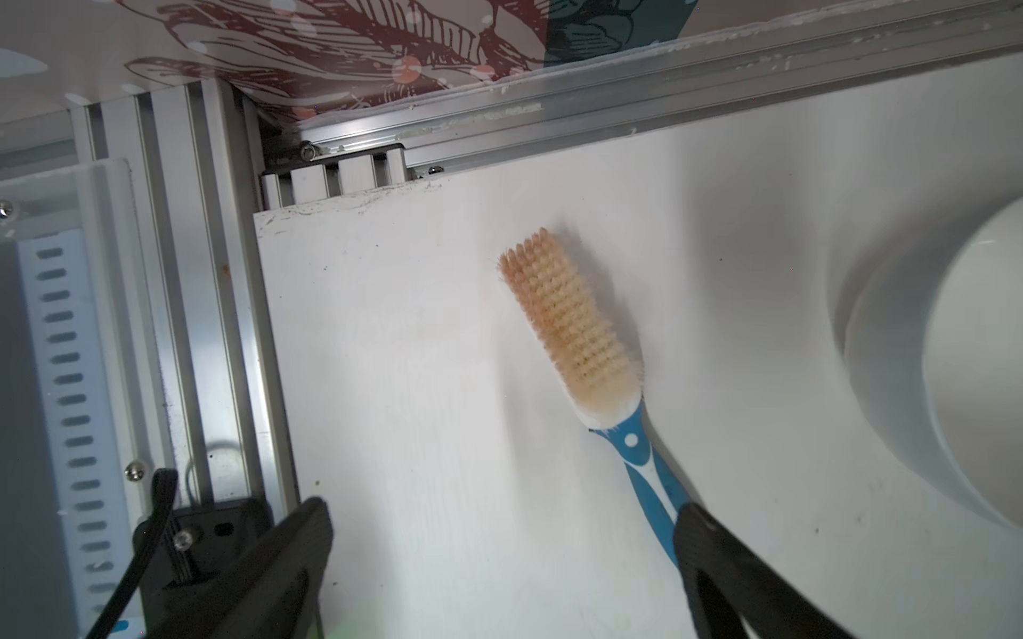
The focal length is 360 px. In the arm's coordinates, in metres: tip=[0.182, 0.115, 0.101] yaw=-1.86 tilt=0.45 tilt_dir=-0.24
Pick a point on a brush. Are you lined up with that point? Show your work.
Brush: pixel (576, 332)
Where the gripper would land: (509, 409)
Gap right in the image ≈ 0.029 m
Gap up in the image ≈ 0.041 m
Image right, in the arm's axes = (cos(yaw), sin(yaw)) = (cos(-1.86), sin(-1.86)) = (-0.285, -0.958)
Image up, in the arm's axes = (-sin(yaw), cos(yaw)) = (0.958, -0.285)
Move = gap right * image right + gap up * image up = 0.029 * (-0.285, -0.958) + 0.041 * (0.958, -0.285) = (0.031, -0.039) m
Target = tip + move = (0.182, 0.115) + (0.031, -0.039) = (0.213, 0.076) m
Length of the move = sqrt(0.031^2 + (-0.039)^2) = 0.050 m
Lined up (within 0.02 m)? 0.050 >= 0.02, so no
